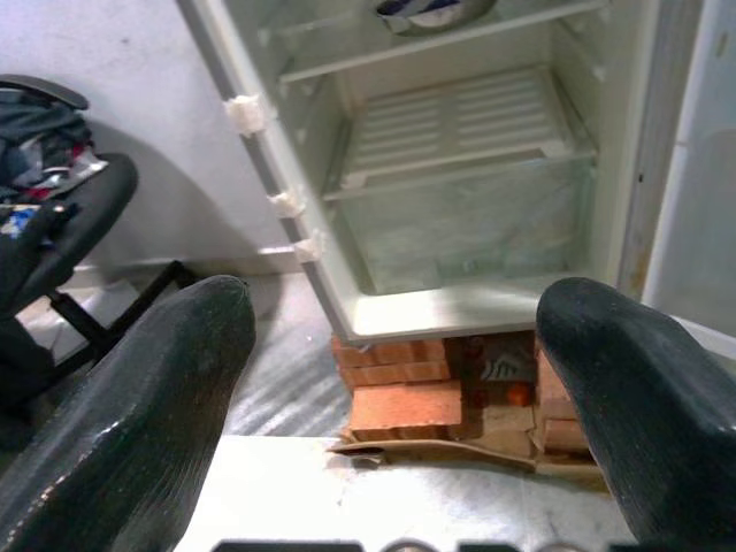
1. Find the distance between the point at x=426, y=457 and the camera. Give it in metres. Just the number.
0.867
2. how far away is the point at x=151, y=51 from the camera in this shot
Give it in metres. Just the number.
0.949
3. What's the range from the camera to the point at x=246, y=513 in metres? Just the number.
0.885
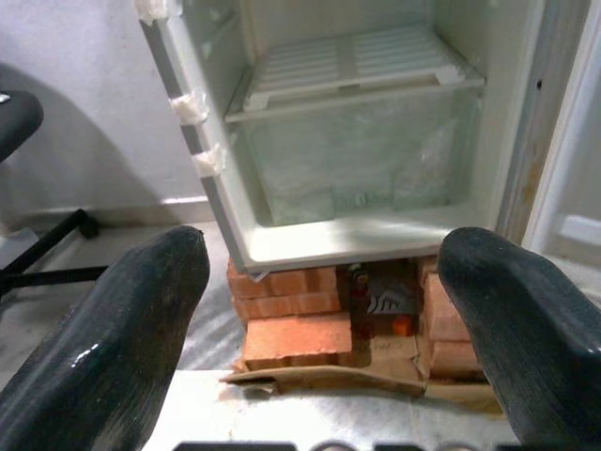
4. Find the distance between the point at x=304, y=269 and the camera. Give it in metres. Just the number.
0.697
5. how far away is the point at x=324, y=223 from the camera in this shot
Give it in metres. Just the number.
0.706
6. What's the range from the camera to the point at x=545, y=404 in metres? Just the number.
0.065
